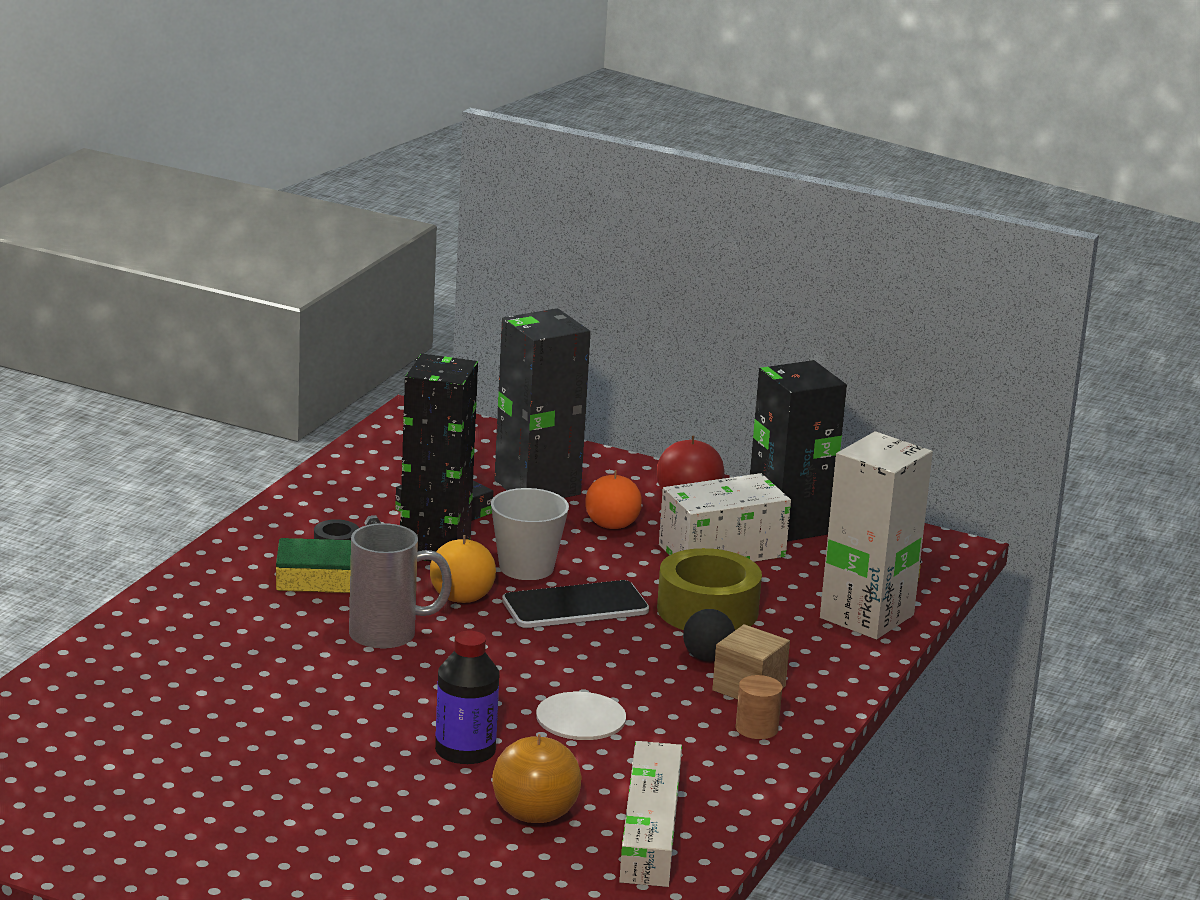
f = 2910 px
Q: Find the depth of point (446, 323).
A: Its depth is about 544 cm.
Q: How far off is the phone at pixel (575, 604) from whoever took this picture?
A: 312 cm.
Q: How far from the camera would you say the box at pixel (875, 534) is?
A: 306 cm.
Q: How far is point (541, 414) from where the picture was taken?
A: It's roughly 331 cm from the lens.
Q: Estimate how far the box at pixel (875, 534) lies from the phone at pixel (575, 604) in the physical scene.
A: That's roughly 33 cm.
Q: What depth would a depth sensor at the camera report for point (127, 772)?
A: Roughly 277 cm.
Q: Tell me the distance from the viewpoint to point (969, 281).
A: Roughly 343 cm.
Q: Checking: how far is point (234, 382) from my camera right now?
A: Roughly 492 cm from the viewpoint.
